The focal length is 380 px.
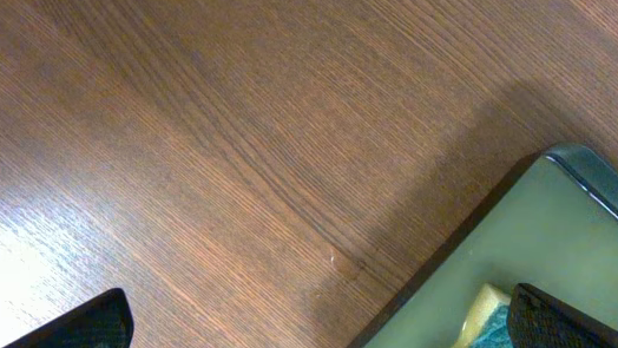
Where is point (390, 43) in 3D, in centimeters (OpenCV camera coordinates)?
(6.4, -10.3, 29.7)

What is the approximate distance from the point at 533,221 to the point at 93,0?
386mm

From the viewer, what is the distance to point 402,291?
29.5 centimetres

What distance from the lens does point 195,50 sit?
303 mm

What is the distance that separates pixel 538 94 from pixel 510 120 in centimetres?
3.0

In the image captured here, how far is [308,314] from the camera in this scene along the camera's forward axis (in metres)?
0.300

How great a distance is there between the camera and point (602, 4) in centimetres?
29.0

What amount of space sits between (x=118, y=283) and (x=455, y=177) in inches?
10.94

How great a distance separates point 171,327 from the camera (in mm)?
305

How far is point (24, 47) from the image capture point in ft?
1.014

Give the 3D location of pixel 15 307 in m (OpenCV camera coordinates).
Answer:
(-0.232, 0.106, 0.310)

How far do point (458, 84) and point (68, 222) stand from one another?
325 millimetres

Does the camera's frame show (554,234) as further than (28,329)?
No

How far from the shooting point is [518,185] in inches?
11.37

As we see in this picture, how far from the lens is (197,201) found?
11.95 inches

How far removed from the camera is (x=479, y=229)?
29.1 centimetres

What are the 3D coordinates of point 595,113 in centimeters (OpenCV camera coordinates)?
(22.5, -4.7, 29.0)

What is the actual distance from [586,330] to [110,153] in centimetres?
31.9

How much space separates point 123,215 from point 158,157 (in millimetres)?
54
